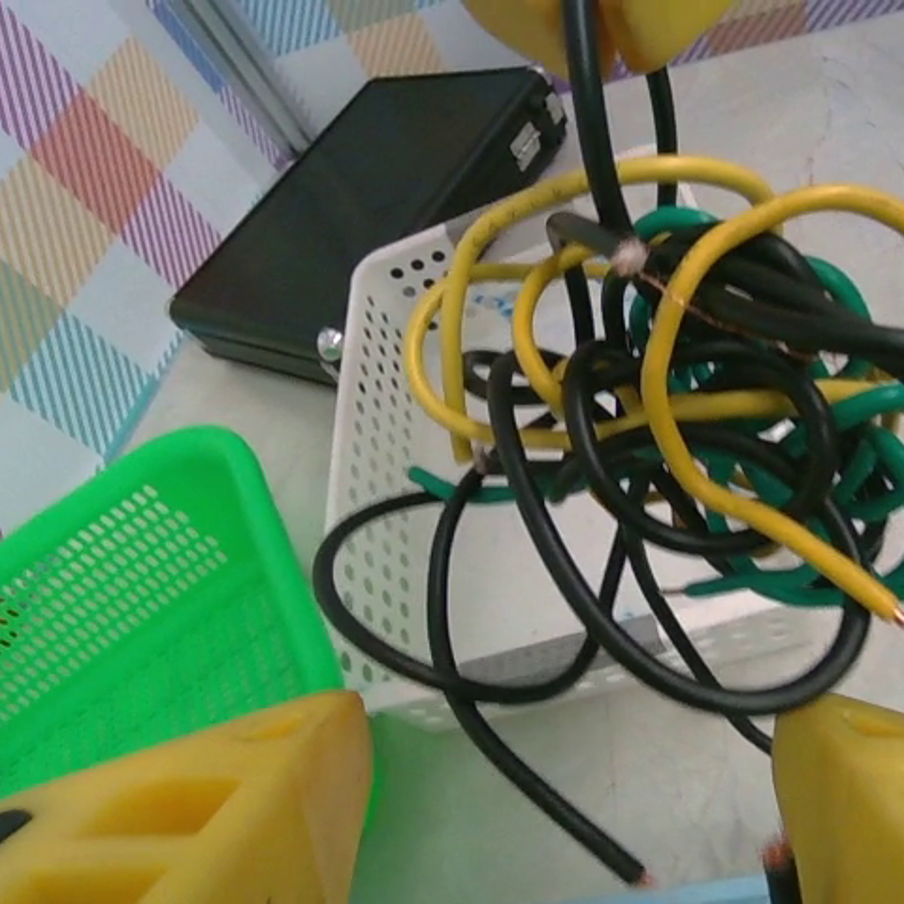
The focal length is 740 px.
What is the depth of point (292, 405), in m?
0.55
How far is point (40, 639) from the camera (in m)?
0.44
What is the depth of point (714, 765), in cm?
31.0
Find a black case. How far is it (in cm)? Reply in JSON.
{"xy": [420, 149], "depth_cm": 56.6}
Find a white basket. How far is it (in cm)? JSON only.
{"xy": [496, 565], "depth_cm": 40.3}
